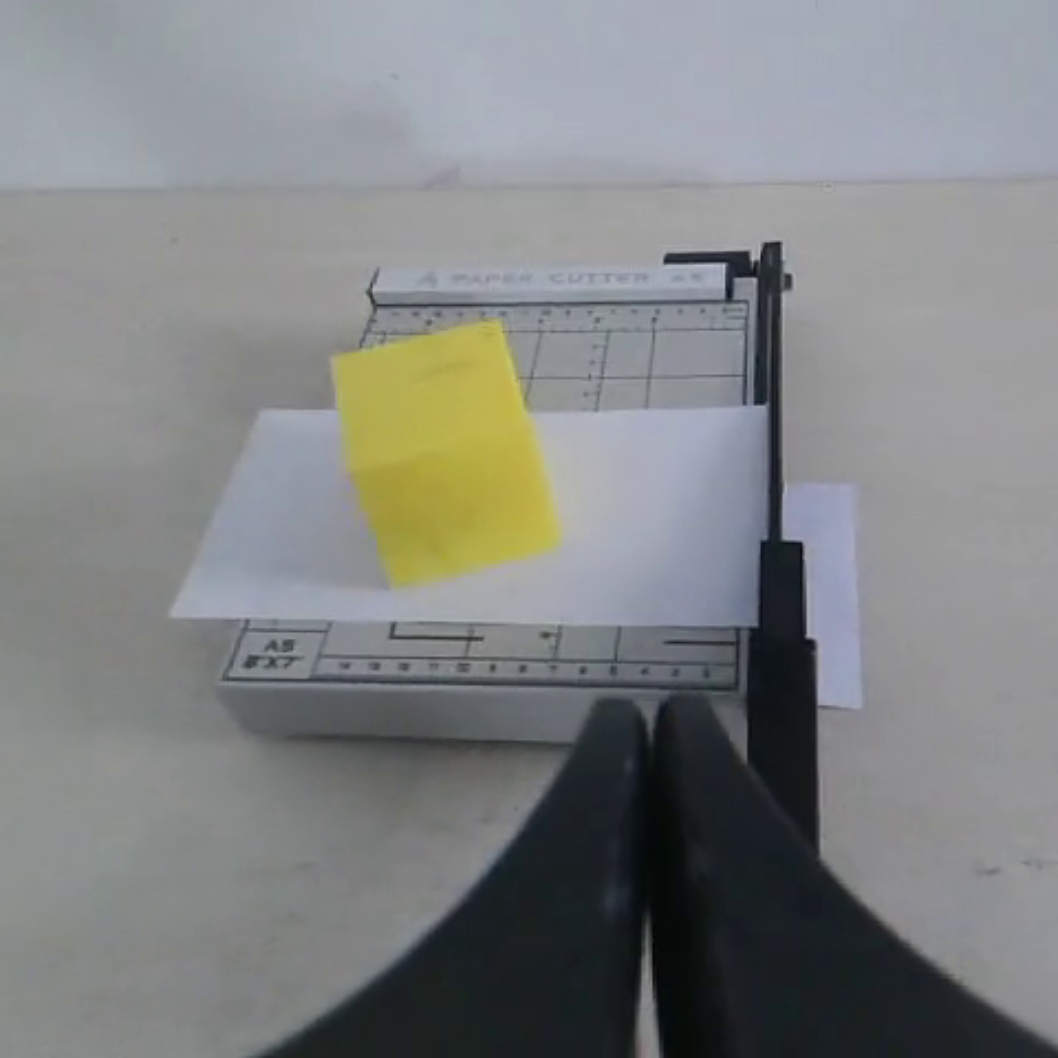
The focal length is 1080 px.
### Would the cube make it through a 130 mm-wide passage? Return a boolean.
True

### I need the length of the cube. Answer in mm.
The maximum extent of the cube is roughly 83 mm.

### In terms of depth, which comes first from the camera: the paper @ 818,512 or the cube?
Between the paper @ 818,512 and the cube, the one that comes first in depth is the cube.

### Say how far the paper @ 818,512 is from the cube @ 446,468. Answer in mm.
A straight line from the paper @ 818,512 to the cube @ 446,468 would be 163 mm long.

